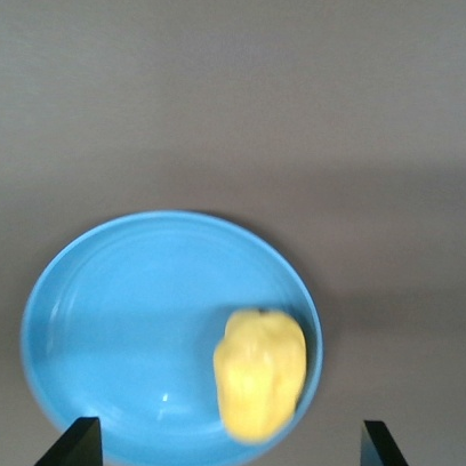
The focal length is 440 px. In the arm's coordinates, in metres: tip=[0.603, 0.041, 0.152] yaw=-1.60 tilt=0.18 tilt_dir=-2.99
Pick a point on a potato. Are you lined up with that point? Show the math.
Potato: pixel (259, 374)
Spot straight below the gripper: (239, 292)
Error right in the picture ≈ 0.012 m
Error up in the picture ≈ -0.038 m
Picture right, in the arm's axes = (cos(yaw), sin(yaw)) = (cos(-1.60), sin(-1.60)) = (-0.029, -1.000)
Picture up, in the arm's axes = (-sin(yaw), cos(yaw)) = (1.000, -0.029)
Move = error right × picture right + error up × picture up = 0.012 × (-0.029, -1.000) + (-0.038) × (1.000, -0.029) = (-0.038, -0.011) m
New position = tip + move = (0.603, 0.041) + (-0.038, -0.011) = (0.565, 0.030) m
Distance to move = √((-0.038)² + (-0.011)²) = 0.040 m
Lined up (within 0.02 m)? 0.040 ≥ 0.02, so no
